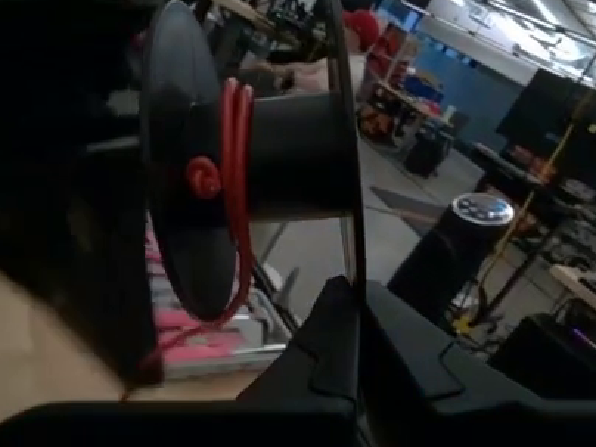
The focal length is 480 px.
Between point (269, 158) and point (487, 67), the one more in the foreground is point (269, 158).
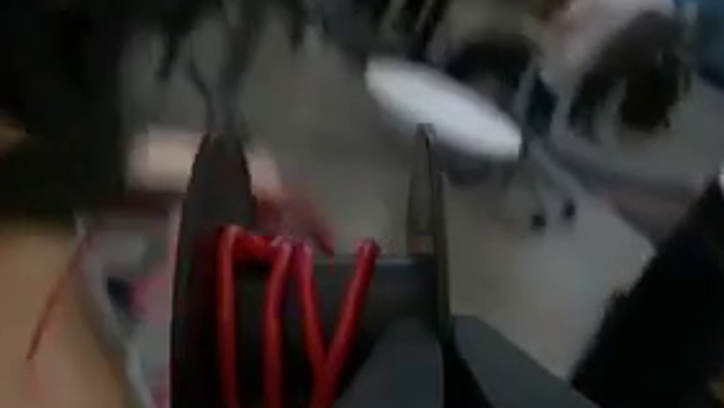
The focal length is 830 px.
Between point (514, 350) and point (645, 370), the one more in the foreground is point (514, 350).
